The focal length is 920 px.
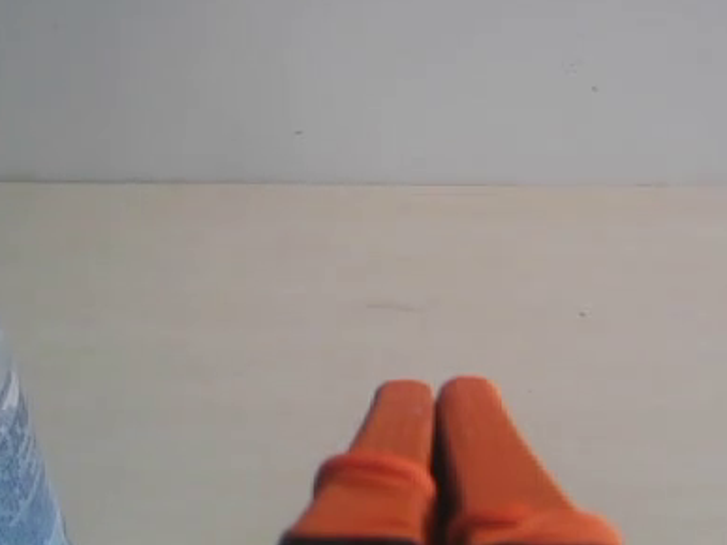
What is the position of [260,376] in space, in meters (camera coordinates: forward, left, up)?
(0.539, 0.058, -0.059)

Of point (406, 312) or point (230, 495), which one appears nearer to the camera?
point (230, 495)

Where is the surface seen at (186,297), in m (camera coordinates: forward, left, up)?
(0.597, 0.111, -0.015)

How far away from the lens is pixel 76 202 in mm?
688

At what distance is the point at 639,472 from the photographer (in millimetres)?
470

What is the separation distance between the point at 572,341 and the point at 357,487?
0.471 meters

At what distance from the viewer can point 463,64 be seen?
0.618 meters

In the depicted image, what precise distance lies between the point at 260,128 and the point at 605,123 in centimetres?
24.7

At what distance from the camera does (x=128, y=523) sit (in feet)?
1.536

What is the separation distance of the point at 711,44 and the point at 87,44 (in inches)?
16.50

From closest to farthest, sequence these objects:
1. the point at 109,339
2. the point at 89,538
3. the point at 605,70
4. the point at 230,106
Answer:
the point at 89,538
the point at 109,339
the point at 605,70
the point at 230,106

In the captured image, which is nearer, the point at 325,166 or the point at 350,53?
the point at 350,53

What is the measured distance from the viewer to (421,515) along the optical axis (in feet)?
0.301

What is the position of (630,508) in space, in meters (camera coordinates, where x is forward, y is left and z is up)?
(0.455, -0.130, -0.114)

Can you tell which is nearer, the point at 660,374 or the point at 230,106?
the point at 660,374

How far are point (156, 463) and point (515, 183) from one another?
1.070ft

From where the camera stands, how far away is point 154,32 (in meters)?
0.624

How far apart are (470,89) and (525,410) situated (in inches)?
9.29

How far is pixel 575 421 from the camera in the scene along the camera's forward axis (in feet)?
1.637

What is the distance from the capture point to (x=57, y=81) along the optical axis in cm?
65.5

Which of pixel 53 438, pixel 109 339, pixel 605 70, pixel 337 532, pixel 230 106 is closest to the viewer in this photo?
pixel 337 532

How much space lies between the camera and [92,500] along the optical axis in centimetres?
48.0
